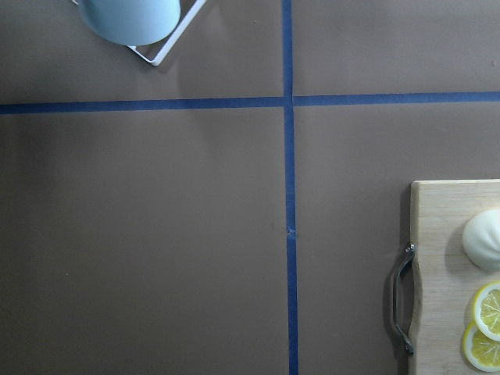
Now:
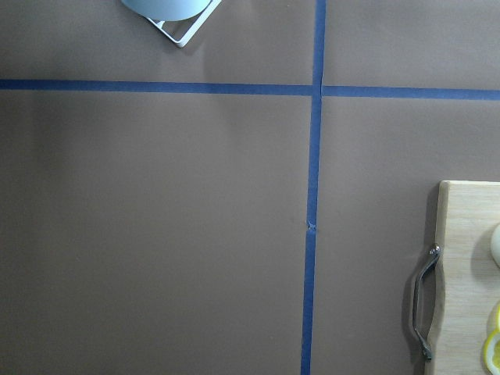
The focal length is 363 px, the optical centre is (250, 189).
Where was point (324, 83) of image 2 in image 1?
[295, 94]
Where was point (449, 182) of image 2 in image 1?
[419, 182]
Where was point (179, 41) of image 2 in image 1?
[153, 61]
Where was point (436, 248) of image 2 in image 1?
[411, 246]
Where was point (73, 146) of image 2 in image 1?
[57, 166]
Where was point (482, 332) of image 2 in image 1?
[460, 325]
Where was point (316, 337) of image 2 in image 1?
[301, 338]
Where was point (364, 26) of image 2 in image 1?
[330, 38]
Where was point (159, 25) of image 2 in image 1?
[133, 47]
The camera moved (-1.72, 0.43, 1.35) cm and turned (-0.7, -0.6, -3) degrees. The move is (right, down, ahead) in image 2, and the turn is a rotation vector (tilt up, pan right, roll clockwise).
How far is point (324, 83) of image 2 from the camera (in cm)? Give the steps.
Same point in image 1: (295, 94)
Lens distortion: small
With the camera's turn undone = (295, 94) rotated by (0.7, 0.6, 3) degrees = (304, 92)
Shift in x = 304 - 324 = -20 px
Pixels from centre = 304 - 250 = 54 px
Depth = (focal length · move right - pixels from centre · move ahead) / shift = (363 · (-1.72) - 54 · 1.35) / (-20) = (-624.36 - 72.9) / (-20) = -697.26 / (-20) = 34.9 cm
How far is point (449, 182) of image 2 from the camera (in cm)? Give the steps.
Same point in image 1: (419, 182)
Lens distortion: small
With the camera's turn undone = (419, 182) rotated by (0.7, 0.6, 3) degrees = (424, 187)
Shift in x = 424 - 449 = -25 px
Pixels from centre = 424 - 250 = 174 px
Depth = (focal length · move right - pixels from centre · move ahead) / shift = (363 · (-1.72) - 174 · 1.35) / (-25) = (-624.36 - 234.9) / (-25) = -859.26 / (-25) = 34.4 cm
